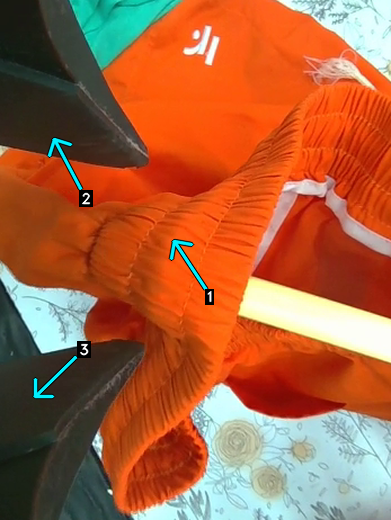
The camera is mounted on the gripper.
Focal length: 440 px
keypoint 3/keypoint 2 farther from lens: keypoint 2
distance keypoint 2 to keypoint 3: 0.064 metres
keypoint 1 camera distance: 0.125 metres
